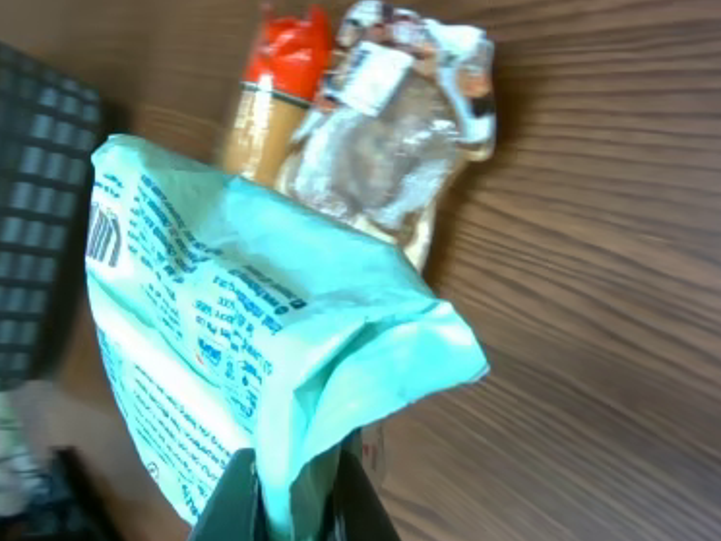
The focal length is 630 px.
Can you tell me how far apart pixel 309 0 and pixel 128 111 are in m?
0.29

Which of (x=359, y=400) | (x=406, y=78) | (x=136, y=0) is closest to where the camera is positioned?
(x=359, y=400)

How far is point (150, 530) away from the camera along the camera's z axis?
499 mm

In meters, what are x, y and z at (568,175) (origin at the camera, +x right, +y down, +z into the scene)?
(0.100, -0.046, 0.316)

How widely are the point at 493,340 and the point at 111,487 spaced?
0.40m

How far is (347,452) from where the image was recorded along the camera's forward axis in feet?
0.30

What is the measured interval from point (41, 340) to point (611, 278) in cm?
59.0

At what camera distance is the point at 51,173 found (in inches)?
23.56

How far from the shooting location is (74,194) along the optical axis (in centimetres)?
62.6

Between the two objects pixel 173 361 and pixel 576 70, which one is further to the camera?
pixel 576 70

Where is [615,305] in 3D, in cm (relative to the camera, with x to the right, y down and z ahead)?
(11.1, 1.5, 29.0)

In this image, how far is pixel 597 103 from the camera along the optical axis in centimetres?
31.3

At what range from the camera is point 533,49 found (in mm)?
342

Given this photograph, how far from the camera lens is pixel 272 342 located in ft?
0.29

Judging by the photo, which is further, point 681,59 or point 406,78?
point 406,78

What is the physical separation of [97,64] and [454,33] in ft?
1.94

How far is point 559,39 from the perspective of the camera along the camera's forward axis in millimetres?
333

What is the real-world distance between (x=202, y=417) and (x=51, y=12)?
1.02 m

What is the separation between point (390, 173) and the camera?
0.36 metres

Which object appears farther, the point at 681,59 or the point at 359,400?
the point at 681,59

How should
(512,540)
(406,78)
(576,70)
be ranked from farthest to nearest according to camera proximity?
(406,78), (576,70), (512,540)

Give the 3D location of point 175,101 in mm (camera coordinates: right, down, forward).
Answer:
(-185, -168, 607)

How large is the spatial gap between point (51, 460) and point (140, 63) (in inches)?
17.26
